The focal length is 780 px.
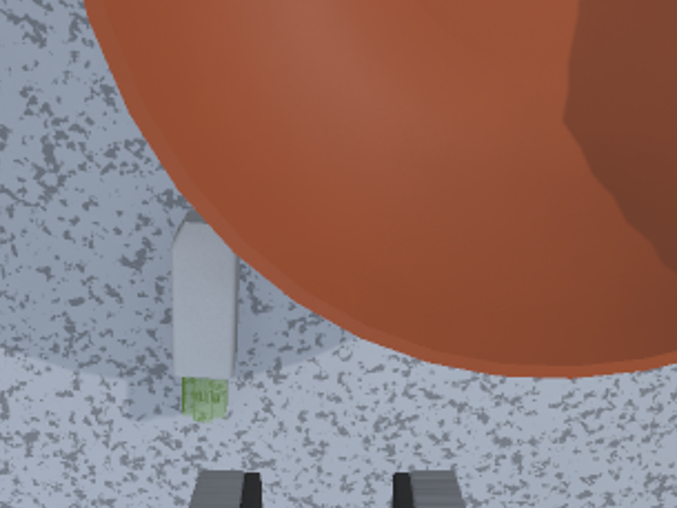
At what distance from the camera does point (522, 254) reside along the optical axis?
0.572 feet

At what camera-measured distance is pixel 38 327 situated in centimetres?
20.6

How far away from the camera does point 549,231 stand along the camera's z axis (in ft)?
0.58

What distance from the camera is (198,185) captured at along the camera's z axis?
13.8 cm

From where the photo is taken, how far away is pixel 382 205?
171 millimetres
